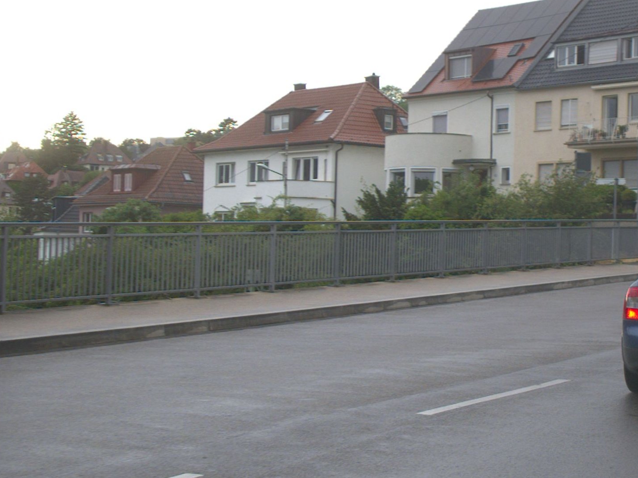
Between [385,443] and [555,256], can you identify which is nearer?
[385,443]

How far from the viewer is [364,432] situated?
10.4 metres

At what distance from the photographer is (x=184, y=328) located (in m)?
19.5

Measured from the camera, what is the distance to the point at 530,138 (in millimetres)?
73168

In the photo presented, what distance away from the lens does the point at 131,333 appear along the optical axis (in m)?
18.5

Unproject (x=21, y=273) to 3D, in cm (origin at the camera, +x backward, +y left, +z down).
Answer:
(-2039, 398, 46)

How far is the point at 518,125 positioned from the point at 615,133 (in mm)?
7737

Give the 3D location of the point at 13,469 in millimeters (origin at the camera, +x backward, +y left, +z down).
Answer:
(-9042, 1810, 1358)

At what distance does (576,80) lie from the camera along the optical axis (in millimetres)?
70647

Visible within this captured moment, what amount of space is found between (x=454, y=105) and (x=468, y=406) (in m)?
66.7

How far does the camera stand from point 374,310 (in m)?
23.8

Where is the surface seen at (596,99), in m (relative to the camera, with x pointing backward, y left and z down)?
(-69.83, -12.74, -6.36)

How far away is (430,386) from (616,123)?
5735 cm

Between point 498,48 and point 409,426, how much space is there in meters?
67.8

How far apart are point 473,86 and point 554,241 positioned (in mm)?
40180

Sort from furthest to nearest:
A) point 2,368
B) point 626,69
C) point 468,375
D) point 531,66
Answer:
point 531,66 → point 626,69 → point 2,368 → point 468,375

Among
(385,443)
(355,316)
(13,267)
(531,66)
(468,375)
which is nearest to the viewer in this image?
(385,443)

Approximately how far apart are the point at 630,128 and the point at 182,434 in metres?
58.6

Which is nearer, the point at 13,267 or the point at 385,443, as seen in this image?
the point at 385,443

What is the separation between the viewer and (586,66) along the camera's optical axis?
71.2m

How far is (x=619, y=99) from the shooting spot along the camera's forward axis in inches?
2718

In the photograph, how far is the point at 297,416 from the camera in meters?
11.2

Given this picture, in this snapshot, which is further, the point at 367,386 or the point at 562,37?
the point at 562,37
